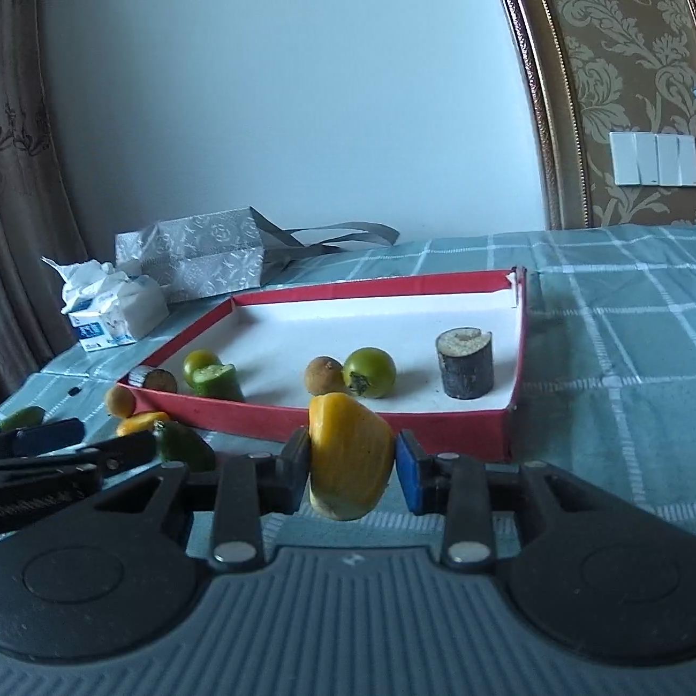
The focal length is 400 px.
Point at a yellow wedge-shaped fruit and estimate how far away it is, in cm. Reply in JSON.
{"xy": [353, 440], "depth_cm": 12.4}
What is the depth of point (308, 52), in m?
0.630
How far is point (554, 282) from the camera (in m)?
0.361
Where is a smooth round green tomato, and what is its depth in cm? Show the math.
Location: (370, 368)
Endpoints: (342, 372), (396, 372)
Size in pixels = 396 − 342 = 54 px
True size ≈ 3.4 cm
Distance = focal length × true size / size in pixels = 400 × 3.4 / 54 = 25.2 cm
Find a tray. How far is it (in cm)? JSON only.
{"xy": [269, 334], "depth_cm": 39.8}
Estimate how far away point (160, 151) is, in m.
0.824
